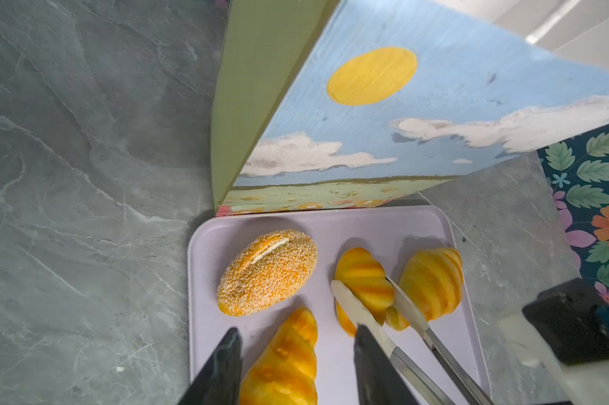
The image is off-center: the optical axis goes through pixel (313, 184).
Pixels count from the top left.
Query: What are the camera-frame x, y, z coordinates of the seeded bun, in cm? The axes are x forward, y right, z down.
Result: (24.7, -2.9, 7.1)
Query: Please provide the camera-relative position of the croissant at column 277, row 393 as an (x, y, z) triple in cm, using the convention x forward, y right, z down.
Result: (23.2, -2.0, 16.6)
